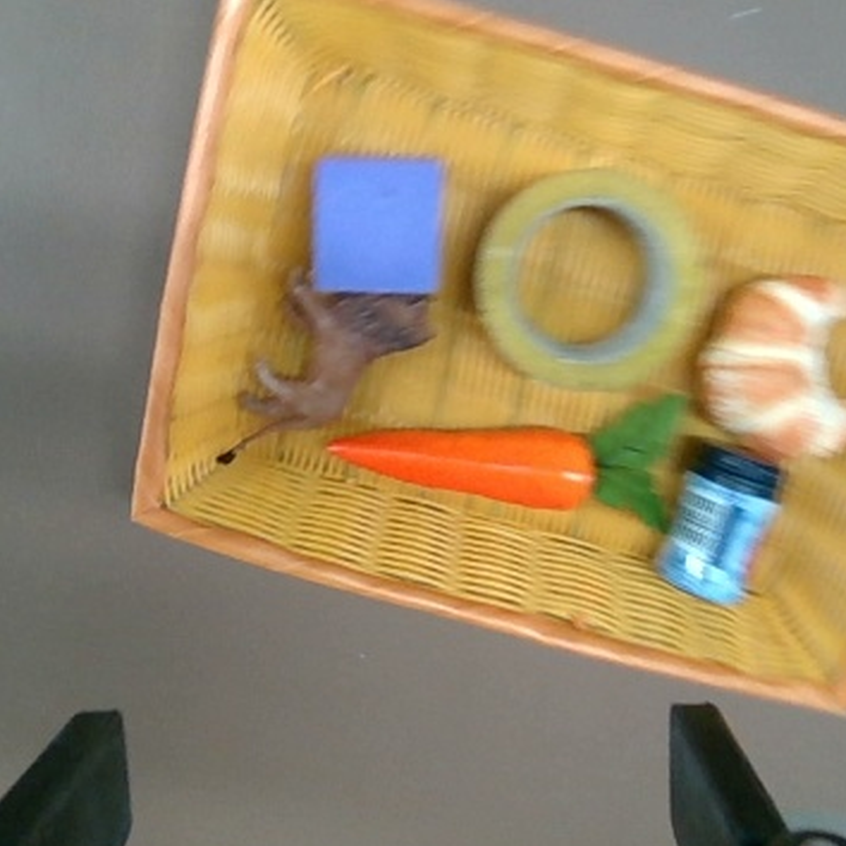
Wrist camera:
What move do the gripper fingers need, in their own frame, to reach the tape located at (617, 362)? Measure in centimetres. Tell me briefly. The move is 9.7 cm to the right, 3.3 cm up and 33.7 cm forward.
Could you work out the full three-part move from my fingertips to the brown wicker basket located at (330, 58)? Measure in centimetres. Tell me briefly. Go 5.3 cm to the left, 18.9 cm up and 33.2 cm forward.
